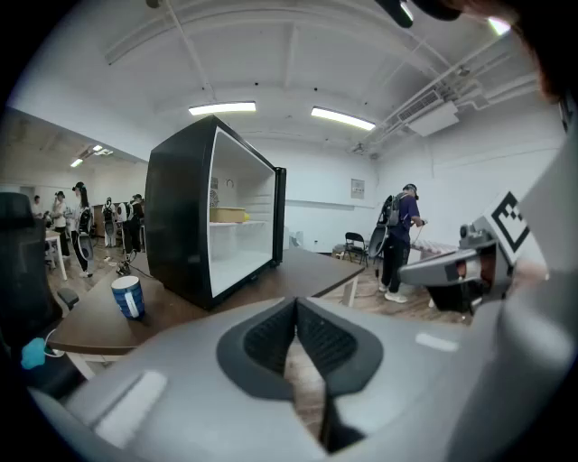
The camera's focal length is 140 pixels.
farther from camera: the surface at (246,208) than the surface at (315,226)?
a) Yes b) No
b
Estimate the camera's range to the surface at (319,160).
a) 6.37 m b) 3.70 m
b
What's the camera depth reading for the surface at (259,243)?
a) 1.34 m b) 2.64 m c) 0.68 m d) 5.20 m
c
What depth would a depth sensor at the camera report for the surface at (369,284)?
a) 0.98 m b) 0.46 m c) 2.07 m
c
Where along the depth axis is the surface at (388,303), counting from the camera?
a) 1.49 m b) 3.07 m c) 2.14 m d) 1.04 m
a
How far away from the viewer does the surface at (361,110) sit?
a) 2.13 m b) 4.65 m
a
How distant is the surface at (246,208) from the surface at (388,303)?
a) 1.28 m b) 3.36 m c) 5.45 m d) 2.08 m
d
